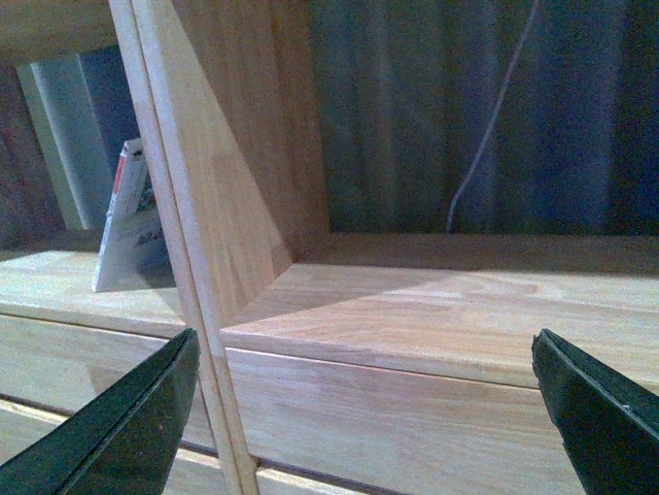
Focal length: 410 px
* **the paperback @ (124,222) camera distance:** 19.2 inches
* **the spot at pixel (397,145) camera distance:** 24.7 inches
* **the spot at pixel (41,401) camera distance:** 21.9 inches
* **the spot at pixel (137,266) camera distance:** 21.8 inches
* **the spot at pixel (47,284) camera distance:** 22.1 inches
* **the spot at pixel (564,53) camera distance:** 20.0 inches
